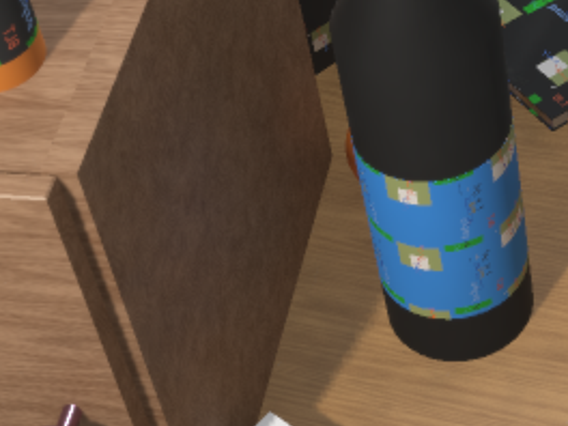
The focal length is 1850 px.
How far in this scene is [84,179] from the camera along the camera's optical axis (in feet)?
2.630

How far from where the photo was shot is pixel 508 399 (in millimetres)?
1058

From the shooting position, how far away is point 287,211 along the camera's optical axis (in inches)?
43.83

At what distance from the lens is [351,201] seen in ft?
3.875

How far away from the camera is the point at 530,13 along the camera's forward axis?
49.30 inches

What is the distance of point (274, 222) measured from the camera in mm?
1088

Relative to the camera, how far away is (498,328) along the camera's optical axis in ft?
3.504

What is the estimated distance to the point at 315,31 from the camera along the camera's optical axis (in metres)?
1.239

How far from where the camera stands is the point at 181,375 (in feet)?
3.092

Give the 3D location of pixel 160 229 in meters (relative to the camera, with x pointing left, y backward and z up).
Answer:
(0.060, -0.898, -0.008)
